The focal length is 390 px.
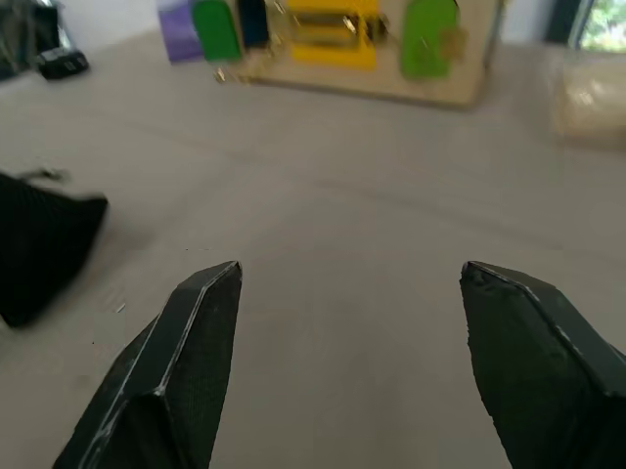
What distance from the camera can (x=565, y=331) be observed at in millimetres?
64

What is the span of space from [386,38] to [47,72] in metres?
0.474

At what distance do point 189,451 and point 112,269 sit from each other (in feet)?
0.707

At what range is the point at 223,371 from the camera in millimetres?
81

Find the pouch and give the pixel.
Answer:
(39,245)

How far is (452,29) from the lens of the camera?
0.328 metres

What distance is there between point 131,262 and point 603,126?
351 mm

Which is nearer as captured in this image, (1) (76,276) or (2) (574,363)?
(2) (574,363)

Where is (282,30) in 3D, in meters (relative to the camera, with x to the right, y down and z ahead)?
(-0.029, -0.219, 0.406)

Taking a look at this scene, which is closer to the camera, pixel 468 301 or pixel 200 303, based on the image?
pixel 200 303

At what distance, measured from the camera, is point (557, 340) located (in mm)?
64

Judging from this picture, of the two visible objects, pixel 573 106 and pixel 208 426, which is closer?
pixel 208 426

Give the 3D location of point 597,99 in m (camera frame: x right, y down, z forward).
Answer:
(0.209, -0.099, 0.276)

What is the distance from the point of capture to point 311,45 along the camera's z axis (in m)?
0.399

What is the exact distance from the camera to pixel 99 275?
247mm

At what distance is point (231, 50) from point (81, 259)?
0.998 feet

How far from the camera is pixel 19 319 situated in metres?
0.213

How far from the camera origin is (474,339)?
0.091m
